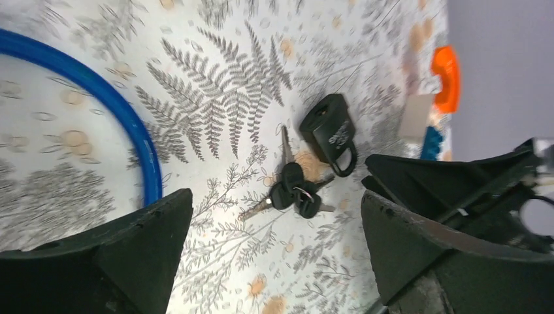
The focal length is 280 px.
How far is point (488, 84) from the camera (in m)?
0.477
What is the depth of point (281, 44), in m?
0.254
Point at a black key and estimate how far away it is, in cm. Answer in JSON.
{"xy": [291, 173], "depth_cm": 26.7}
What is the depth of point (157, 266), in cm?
10.8
